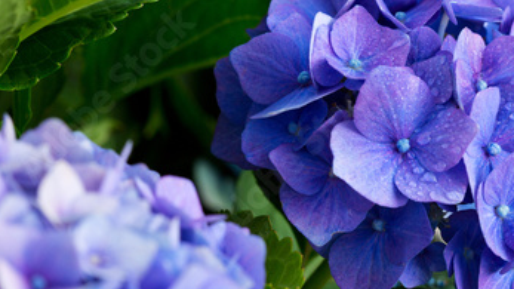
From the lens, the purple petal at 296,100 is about 37.0 centimeters away.
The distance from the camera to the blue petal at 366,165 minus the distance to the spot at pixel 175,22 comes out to -11.1 centimeters.
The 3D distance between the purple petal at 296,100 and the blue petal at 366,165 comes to 3.0 centimeters.
